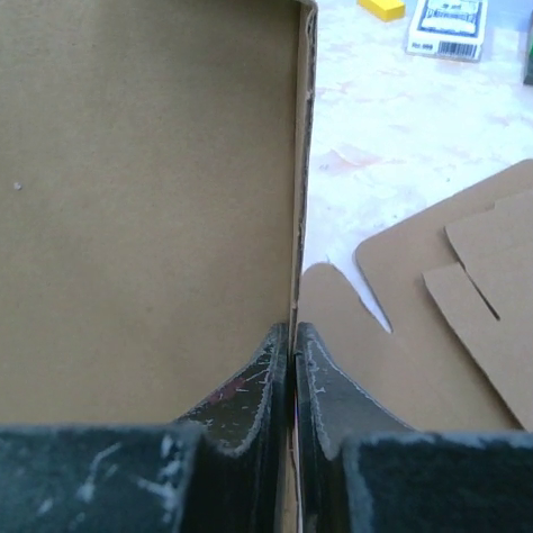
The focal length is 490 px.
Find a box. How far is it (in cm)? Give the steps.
Position in the image: (448, 24)
Edge pixels: (411, 21), (485, 30)
Span in the image = √((485 - 411)² + (30 - 21)²) = 75 px
Actual span ≈ 6.7 cm
Distance from the camera = focal length · actual span / span in the image = 490 · 6.7 / 75 = 43.8 cm
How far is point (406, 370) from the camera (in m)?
0.249
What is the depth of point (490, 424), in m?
0.230
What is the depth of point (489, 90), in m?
0.413
